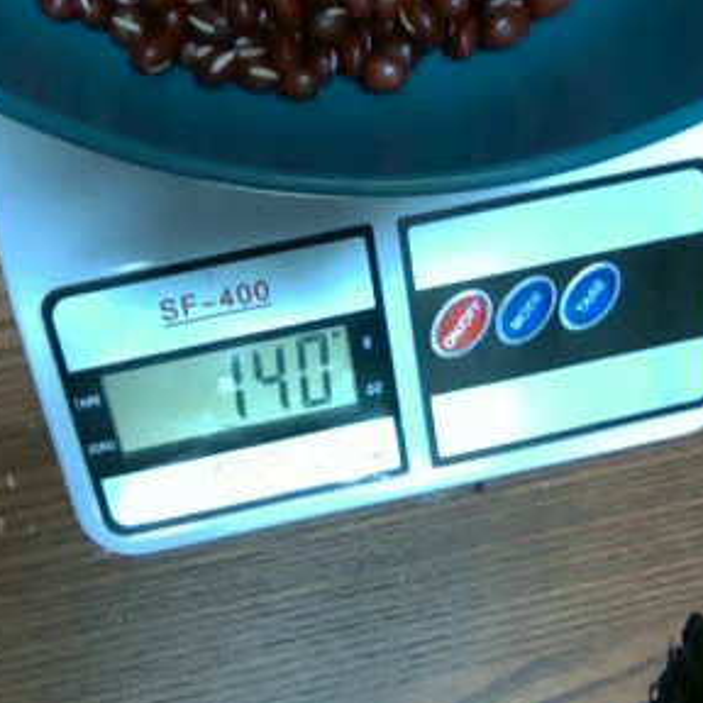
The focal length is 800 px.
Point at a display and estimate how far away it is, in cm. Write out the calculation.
Pixel: (272, 382)
Opposite edges: (112, 413), (351, 363)
Size in the image = √((351 − 112)² + (413 − 363)²) = 244 px
True size ≈ 5.2 cm
Depth = focal length × true size ÷ size in the image = 800 × 5.2 ÷ 244 = 17.0 cm
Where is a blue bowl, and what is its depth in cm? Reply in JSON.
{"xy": [682, 32], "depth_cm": 10.4}
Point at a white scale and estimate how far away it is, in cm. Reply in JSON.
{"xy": [313, 357], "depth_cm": 17.1}
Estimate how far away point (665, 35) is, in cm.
10.7
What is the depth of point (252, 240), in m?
0.16
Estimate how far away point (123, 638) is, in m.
0.20
